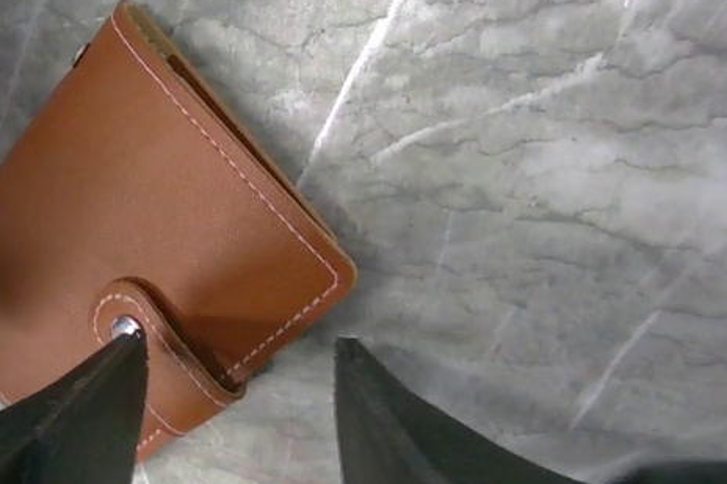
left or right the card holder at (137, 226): Left.
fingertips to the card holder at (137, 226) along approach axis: 0.025m.
